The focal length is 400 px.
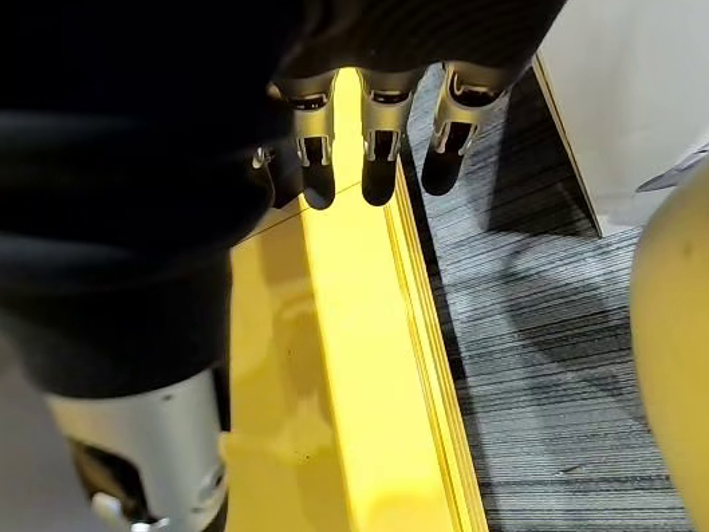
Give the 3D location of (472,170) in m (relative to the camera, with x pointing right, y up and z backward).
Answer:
(0.180, 0.147, -0.626)

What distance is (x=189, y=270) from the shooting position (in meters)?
0.06

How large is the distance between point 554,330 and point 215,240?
1.896ft

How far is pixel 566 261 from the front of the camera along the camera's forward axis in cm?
54.3

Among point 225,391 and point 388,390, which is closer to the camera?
point 225,391

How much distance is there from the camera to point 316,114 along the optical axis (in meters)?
0.13

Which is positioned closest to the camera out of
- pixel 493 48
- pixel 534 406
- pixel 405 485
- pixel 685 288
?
pixel 493 48

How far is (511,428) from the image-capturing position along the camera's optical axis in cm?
57.4

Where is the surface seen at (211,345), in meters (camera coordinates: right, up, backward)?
(-0.023, -0.013, -0.065)

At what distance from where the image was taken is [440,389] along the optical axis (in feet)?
1.47

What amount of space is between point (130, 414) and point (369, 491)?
47.6 cm

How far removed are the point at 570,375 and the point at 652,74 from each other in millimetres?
410

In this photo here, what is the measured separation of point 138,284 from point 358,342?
1.473ft

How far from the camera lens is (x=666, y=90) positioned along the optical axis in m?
0.25

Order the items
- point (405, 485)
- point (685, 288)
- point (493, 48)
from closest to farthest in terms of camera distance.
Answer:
point (493, 48)
point (685, 288)
point (405, 485)

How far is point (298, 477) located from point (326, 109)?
19.31 inches

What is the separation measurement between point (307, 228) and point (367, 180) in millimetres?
391

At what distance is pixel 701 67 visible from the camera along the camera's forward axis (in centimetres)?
23.2

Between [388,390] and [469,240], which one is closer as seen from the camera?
[388,390]

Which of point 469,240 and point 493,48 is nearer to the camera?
point 493,48

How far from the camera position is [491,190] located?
1.991 ft

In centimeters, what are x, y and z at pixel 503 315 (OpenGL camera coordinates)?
(21.4, -7.1, -58.9)

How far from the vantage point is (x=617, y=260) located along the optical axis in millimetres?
509
